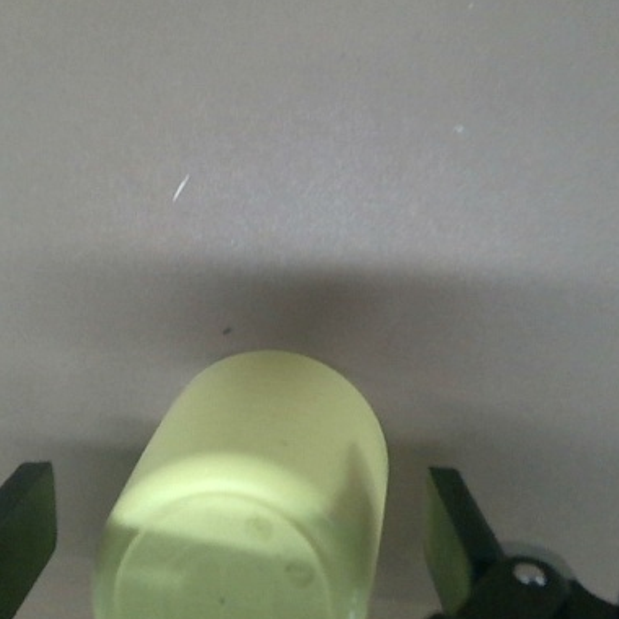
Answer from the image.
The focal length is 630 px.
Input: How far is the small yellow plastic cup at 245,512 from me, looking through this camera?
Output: 121 mm
